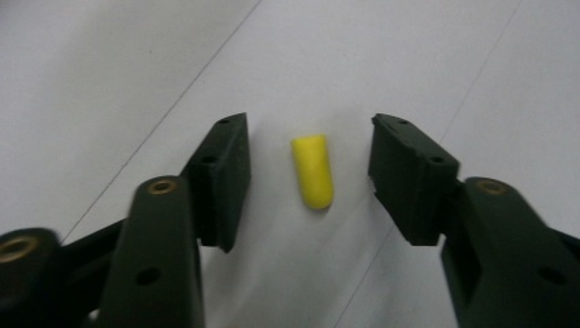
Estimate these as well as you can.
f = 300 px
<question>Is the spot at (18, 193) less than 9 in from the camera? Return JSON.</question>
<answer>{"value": true}</answer>
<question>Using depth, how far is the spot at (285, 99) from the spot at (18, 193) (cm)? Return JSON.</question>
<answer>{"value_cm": 10.0}</answer>
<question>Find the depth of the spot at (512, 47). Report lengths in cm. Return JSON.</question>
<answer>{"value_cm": 12.6}</answer>
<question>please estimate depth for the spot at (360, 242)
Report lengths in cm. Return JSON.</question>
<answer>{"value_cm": 10.6}</answer>
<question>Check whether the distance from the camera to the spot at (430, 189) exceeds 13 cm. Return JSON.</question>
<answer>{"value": false}</answer>
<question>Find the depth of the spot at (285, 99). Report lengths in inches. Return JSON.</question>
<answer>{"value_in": 4.5}</answer>
